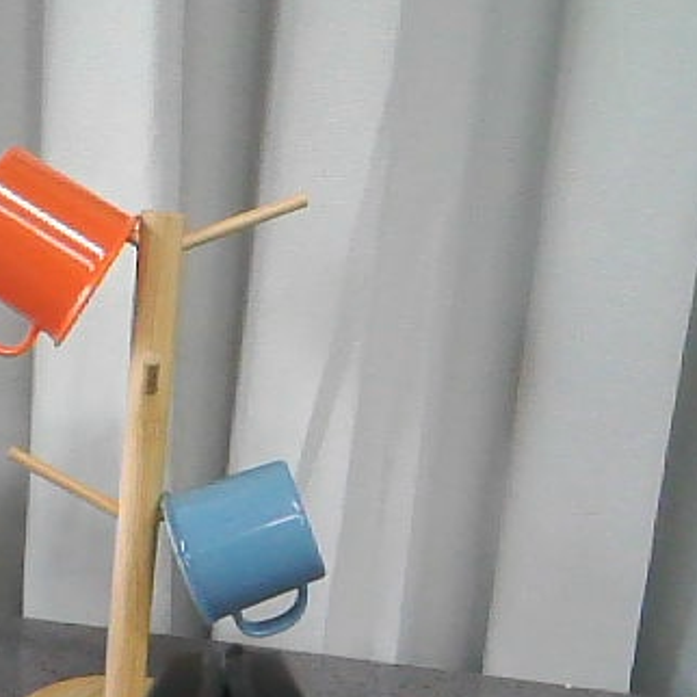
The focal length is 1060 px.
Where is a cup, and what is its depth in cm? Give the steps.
Location: (241, 535)
Endpoints: (183, 576), (313, 533)
Size in the image = sqrt((313 - 183)^2 + (576 - 533)^2) = 137 px
Real size ≈ 6.8 cm
Distance = focal length * real size / size in the image = 1060 * 6.8 / 137 = 52.6 cm
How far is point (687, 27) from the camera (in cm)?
58.1
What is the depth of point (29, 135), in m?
0.66
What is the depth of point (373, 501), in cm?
68.6
